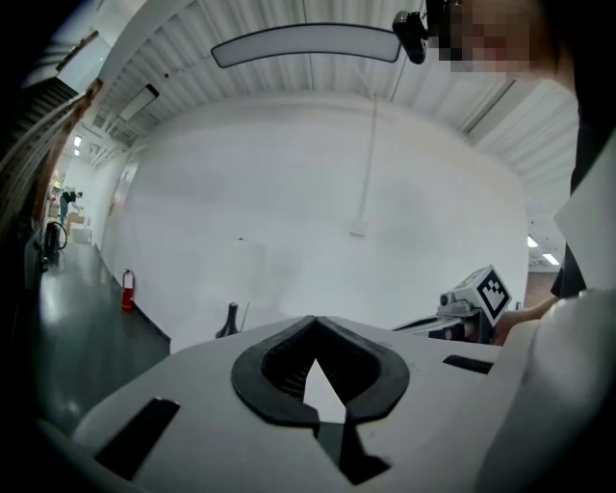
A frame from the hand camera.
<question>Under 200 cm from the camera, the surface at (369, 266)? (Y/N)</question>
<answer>Y</answer>
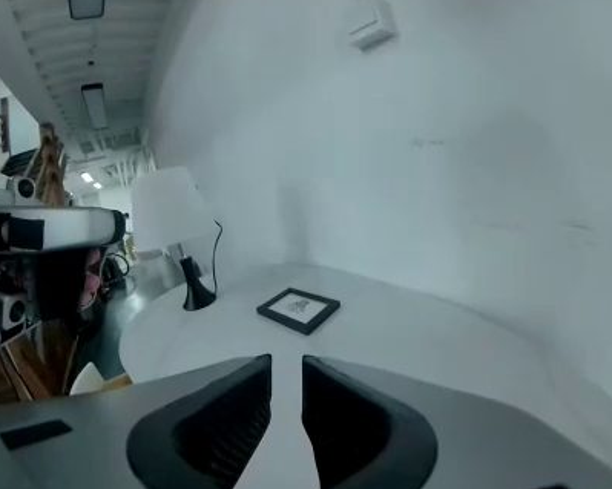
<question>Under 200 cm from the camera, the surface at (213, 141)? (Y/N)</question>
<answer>Y</answer>
